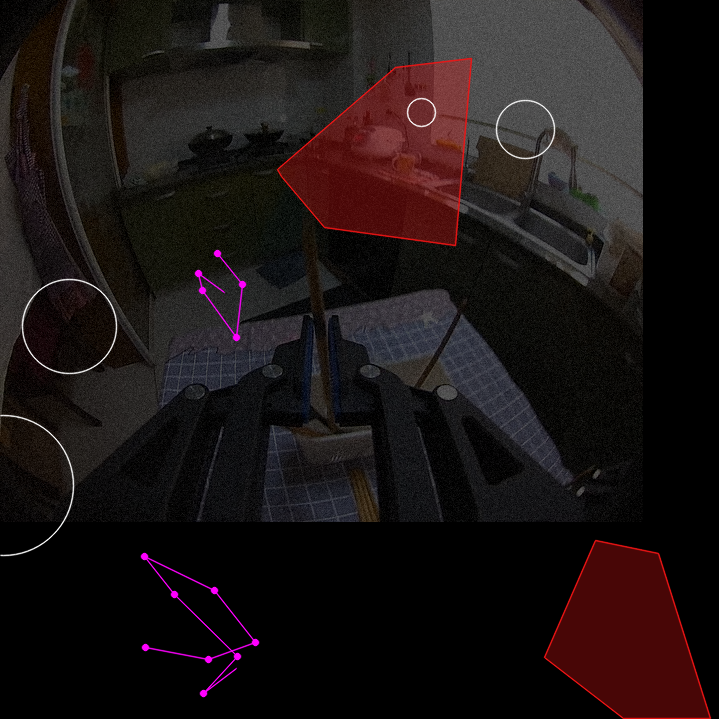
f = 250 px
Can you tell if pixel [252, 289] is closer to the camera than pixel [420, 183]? Nope.
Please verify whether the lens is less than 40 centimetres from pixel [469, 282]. Nope.
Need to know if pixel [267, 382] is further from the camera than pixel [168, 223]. Nope.
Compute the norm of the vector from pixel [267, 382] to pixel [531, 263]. Approx. 80 centimetres.
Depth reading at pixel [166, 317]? Approx. 139 centimetres.
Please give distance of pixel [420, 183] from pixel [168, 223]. Approx. 142 centimetres.
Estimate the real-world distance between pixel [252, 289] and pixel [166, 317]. Approx. 63 centimetres.
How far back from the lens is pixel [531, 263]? Approx. 54 centimetres.
